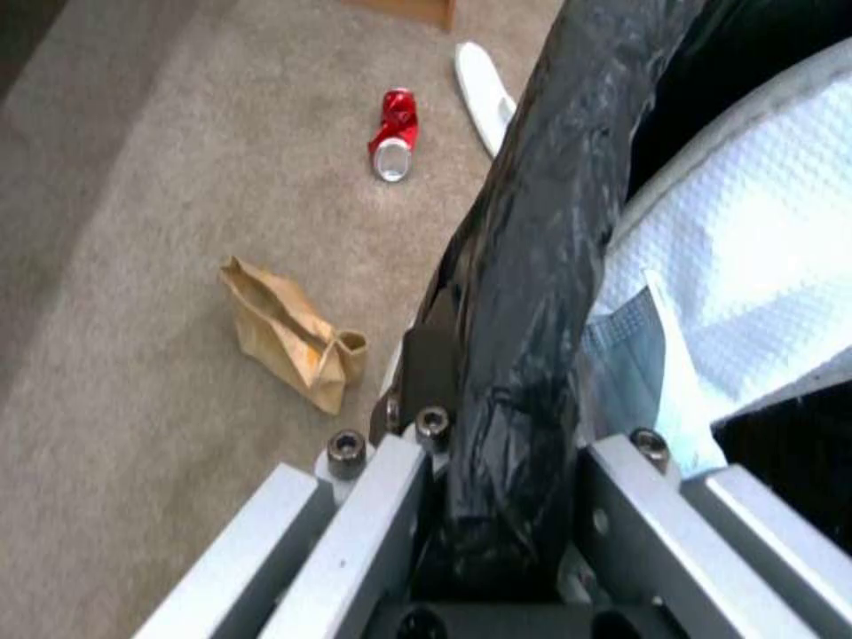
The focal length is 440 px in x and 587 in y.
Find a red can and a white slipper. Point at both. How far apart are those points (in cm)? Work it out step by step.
Red can: pixel (391, 147), depth ≈ 61.2 cm
White slipper: pixel (489, 103), depth ≈ 70.5 cm
Difference in the image plane ≈ 17.2 cm
Depth difference = 70.5 - 61.2 = 9.3 cm
Distance = √(difference in the image plane² + depth difference²) = √(17.2² + 9.3²) = 19.6 cm
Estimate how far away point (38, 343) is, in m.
0.462
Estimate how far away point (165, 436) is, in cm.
45.0
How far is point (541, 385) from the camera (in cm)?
7.6
